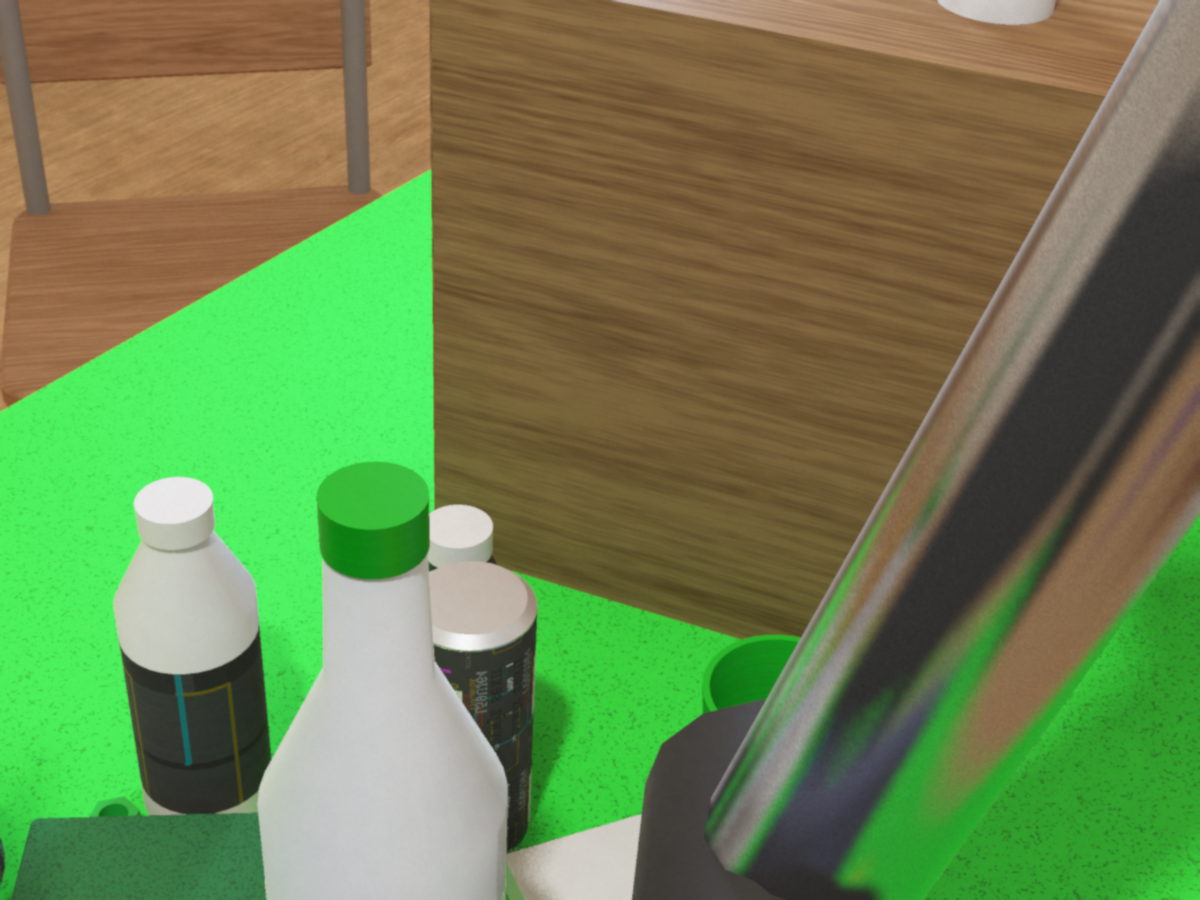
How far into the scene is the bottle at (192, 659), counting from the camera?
67.4 cm

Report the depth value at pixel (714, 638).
85.7 cm

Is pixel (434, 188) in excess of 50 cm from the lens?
yes

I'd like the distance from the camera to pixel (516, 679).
67.1 cm

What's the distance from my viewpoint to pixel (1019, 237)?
68.4 cm

